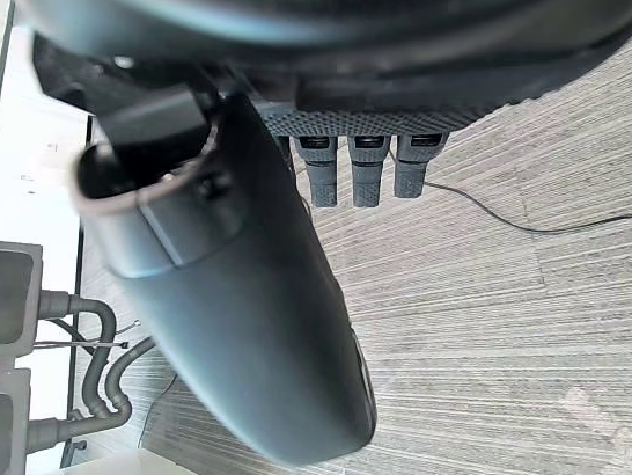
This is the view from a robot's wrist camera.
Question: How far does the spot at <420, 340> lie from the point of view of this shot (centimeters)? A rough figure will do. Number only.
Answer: 74

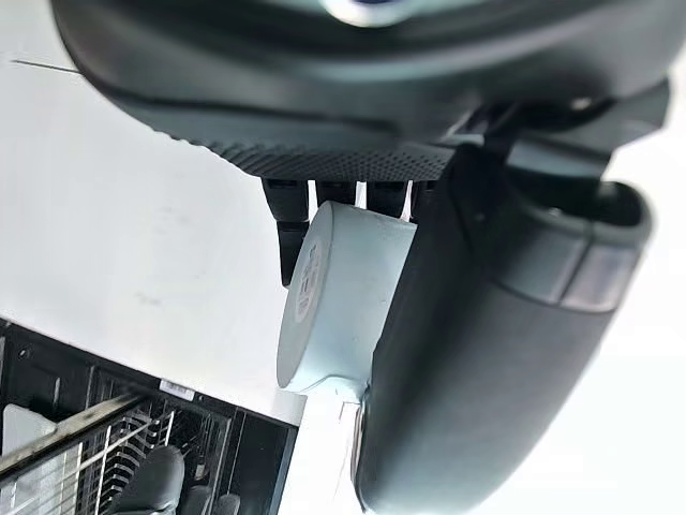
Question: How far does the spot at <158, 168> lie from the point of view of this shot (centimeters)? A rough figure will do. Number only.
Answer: 47

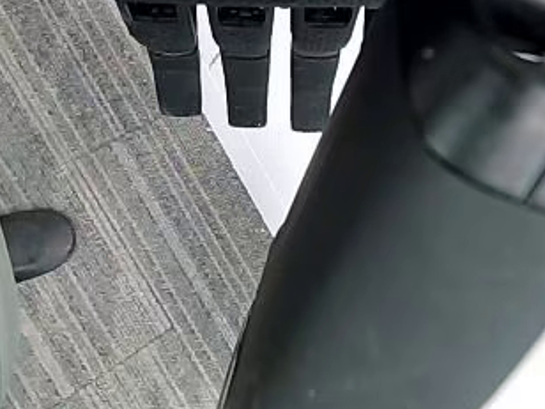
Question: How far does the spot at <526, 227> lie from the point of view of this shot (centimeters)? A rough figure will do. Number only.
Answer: 5

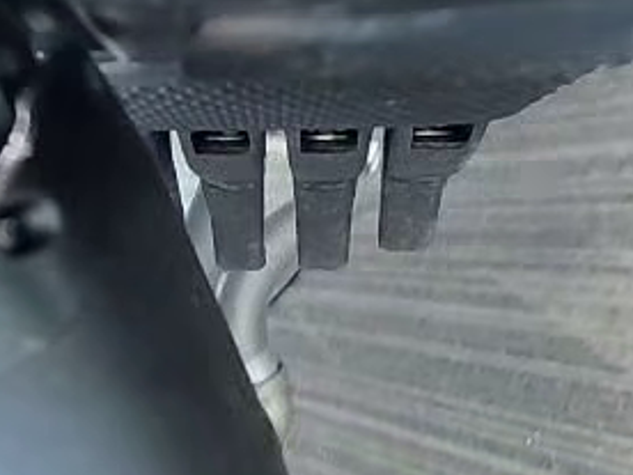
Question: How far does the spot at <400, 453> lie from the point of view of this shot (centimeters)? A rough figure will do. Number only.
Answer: 86

